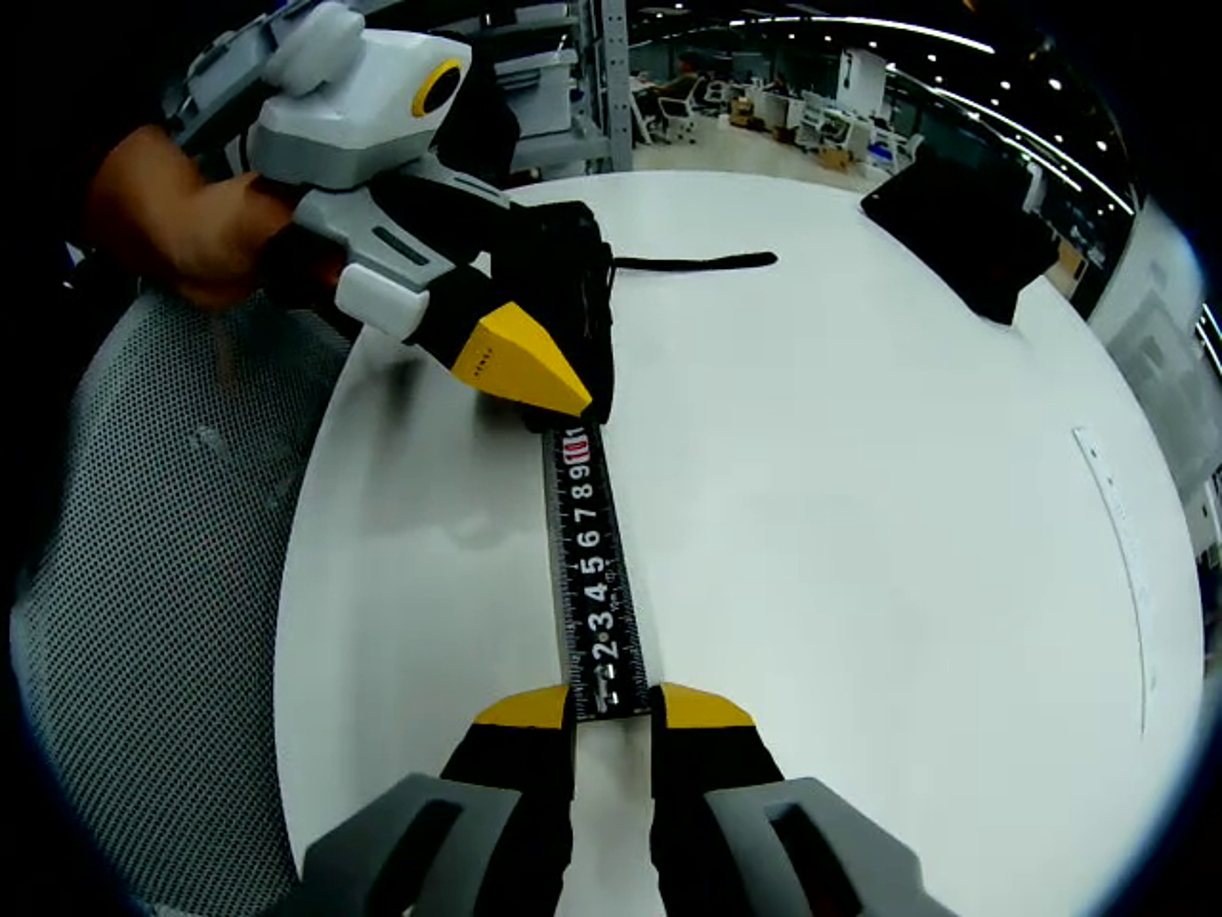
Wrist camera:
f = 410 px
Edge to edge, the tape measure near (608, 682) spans 24 mm.
